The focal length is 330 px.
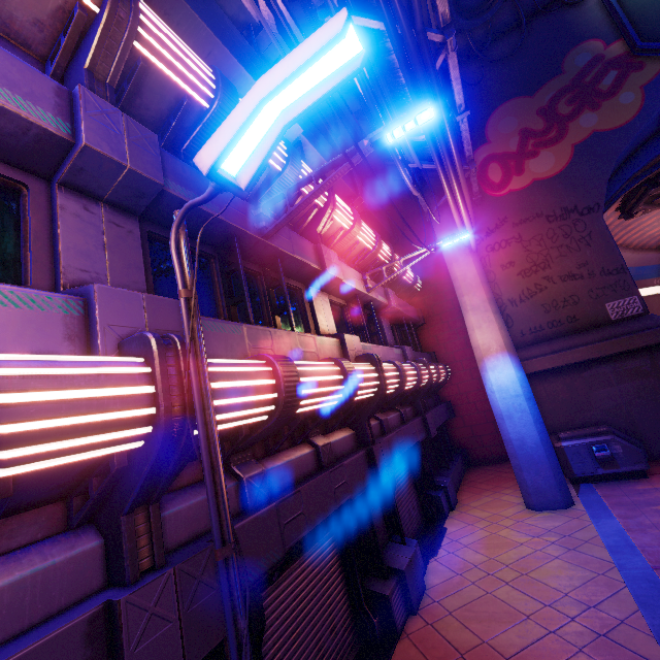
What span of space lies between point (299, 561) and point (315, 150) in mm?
10604

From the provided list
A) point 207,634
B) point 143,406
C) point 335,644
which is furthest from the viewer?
point 335,644

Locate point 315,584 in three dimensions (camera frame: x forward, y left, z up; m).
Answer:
(5.07, 0.23, -3.91)

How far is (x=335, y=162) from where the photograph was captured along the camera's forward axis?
5297mm

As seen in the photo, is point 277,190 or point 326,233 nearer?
point 277,190

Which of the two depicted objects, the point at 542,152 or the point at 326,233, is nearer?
the point at 326,233

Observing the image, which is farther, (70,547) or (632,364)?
(632,364)

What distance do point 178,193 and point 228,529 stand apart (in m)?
4.03

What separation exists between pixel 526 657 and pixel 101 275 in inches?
292

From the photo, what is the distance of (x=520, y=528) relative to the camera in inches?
325

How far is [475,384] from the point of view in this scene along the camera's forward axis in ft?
50.6

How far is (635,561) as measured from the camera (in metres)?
6.00

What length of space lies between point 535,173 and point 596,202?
2.47 meters

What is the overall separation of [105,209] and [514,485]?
530 inches

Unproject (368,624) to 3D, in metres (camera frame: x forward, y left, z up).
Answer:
(5.50, -0.64, -4.91)

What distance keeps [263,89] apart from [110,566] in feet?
12.3

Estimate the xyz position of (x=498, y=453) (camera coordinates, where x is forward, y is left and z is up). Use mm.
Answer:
(14719, -7520, -5497)

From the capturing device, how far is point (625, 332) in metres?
11.2

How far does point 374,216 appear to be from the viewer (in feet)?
49.1

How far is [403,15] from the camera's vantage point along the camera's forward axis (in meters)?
5.45

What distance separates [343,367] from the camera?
559cm

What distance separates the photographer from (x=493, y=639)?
5.06 m

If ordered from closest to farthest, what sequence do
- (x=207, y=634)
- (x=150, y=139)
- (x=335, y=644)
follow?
(x=207, y=634), (x=150, y=139), (x=335, y=644)
